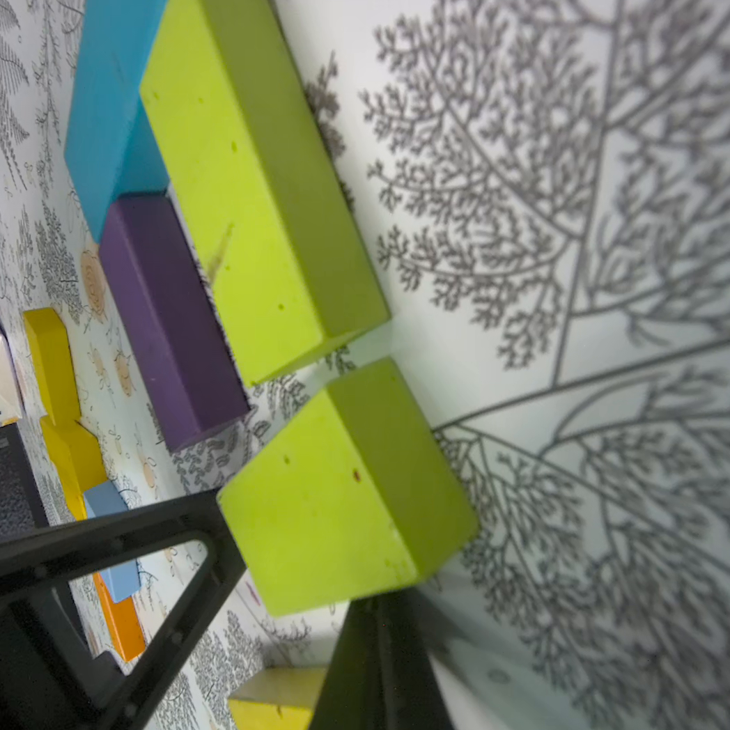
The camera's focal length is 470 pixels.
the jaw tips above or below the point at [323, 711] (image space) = above
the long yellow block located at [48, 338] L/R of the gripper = left
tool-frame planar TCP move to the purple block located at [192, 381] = left by 0.045m, then up by 0.028m
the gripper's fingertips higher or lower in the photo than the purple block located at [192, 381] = lower
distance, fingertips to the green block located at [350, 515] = 0.033m
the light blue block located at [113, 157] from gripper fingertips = 0.110m
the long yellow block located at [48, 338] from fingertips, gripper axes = left by 0.182m, then down by 0.028m, then forward by 0.168m
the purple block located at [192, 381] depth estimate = 0.114m
